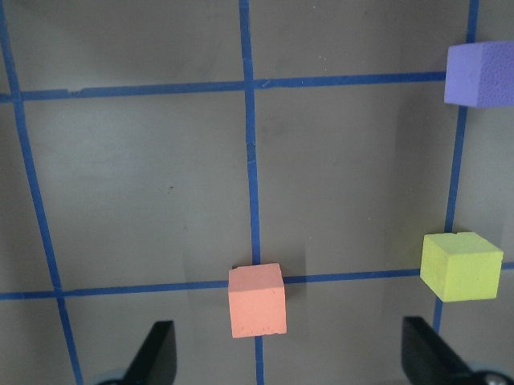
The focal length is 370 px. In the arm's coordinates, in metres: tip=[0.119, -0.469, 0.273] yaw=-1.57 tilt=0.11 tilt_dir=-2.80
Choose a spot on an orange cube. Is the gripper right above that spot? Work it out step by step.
Orange cube: at (255, 286)
Spot straight below the gripper: (259, 190)
Error right in the image ≈ -0.009 m
Error up in the image ≈ -0.097 m
Image right, in the arm's axes = (cos(yaw), sin(yaw)) = (cos(-1.57), sin(-1.57)) = (0.001, -1.000)
Image up, in the arm's axes = (-sin(yaw), cos(yaw)) = (1.000, 0.001)
Move = error right · image right + error up · image up = -0.009 · (0.001, -1.000) + (-0.097) · (1.000, 0.001) = (-0.097, 0.009) m
Target = tip + move = (0.119, -0.469) + (-0.097, 0.009) = (0.022, -0.460) m
Length of the move = √((-0.097)² + 0.009²) = 0.097 m
Lined up (within 0.02 m)? 0.097 ≥ 0.02, so no
